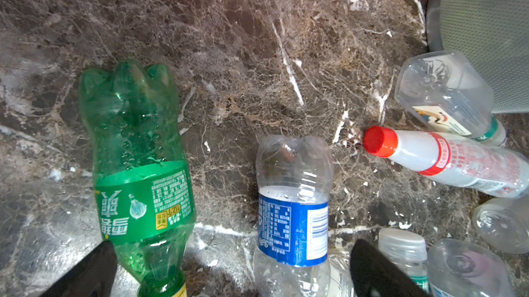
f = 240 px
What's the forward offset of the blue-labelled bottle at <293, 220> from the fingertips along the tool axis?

2.5 in

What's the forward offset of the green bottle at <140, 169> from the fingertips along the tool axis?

2.1 in

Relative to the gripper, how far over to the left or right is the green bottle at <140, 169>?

Left: 2.0 in

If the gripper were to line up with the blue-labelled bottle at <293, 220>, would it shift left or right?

Right

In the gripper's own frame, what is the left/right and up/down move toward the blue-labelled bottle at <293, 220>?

Right: 1.9 in and down: 2.2 in

